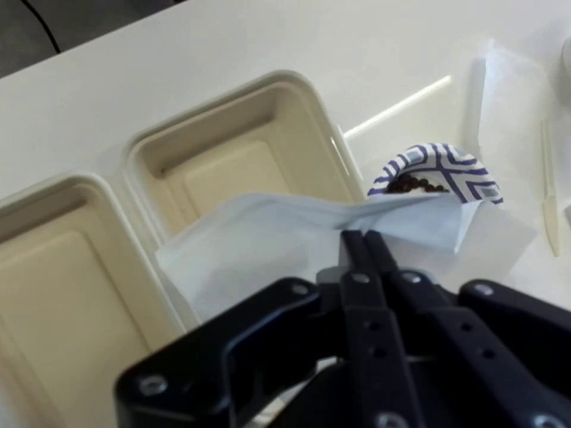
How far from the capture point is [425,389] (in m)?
0.087

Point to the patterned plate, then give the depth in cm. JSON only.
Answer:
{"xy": [458, 169], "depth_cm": 40.6}

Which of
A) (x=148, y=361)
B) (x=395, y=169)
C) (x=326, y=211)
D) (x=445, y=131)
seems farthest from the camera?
(x=445, y=131)

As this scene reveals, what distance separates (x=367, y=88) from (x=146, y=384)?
366mm

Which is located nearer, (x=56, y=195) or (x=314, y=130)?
(x=56, y=195)

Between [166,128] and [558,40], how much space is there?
1.422ft

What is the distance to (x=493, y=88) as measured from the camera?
0.448 meters

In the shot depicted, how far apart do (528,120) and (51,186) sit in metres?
0.454

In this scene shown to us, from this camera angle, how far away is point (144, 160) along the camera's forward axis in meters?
0.319

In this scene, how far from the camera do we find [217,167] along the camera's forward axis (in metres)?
0.356

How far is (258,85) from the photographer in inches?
12.66

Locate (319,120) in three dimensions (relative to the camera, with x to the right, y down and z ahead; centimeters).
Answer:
(2.6, -7.2, 33.6)

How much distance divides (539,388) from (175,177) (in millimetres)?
307

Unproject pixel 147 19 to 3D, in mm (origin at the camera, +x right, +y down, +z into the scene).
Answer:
(-108, -152, 340)

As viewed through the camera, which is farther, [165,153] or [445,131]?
[445,131]

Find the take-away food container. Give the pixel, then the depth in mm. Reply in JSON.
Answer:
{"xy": [56, 309], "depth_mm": 318}

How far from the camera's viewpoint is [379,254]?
0.482ft

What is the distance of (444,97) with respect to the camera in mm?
430

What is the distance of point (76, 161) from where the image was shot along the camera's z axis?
0.325 meters

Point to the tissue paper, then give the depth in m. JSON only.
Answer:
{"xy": [270, 252], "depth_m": 0.177}
